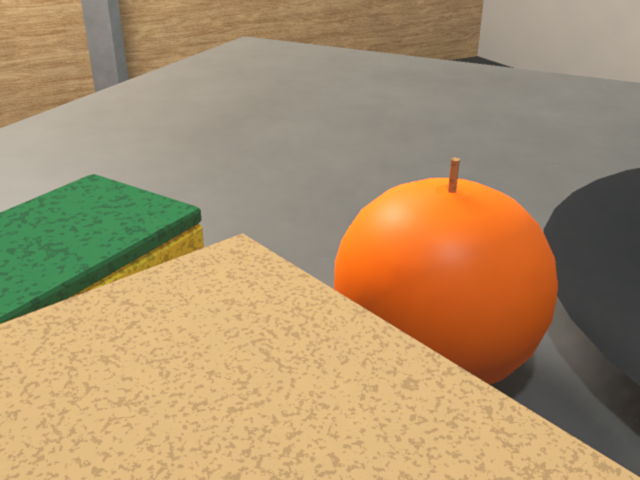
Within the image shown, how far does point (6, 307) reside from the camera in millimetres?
195

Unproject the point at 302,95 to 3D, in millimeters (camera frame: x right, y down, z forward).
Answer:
(-13, -105, 501)

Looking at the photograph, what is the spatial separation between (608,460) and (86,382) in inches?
4.43

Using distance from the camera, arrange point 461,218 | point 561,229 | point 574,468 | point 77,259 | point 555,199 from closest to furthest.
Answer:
1. point 574,468
2. point 461,218
3. point 77,259
4. point 561,229
5. point 555,199

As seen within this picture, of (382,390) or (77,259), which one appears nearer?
(382,390)

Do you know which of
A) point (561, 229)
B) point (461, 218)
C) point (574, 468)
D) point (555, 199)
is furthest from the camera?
point (555, 199)

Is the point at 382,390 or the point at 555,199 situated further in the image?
the point at 555,199

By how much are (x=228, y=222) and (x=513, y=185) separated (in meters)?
0.151

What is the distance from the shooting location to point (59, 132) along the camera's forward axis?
430mm

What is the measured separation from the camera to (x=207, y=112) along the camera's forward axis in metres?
0.466

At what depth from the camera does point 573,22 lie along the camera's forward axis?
2825 mm

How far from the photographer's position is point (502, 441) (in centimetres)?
14.1

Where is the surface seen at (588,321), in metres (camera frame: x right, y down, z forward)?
(0.087, 0.027, 0.224)

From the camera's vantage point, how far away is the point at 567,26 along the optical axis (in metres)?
2.856

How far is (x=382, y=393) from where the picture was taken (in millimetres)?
154

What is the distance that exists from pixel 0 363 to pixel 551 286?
5.80 inches

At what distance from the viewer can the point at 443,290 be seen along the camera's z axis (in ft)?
0.607

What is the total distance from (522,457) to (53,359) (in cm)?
10.8

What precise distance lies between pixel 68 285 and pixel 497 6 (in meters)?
3.278

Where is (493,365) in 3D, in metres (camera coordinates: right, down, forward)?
(0.049, 0.035, 0.194)

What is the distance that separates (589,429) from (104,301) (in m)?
0.146

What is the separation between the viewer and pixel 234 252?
209 mm
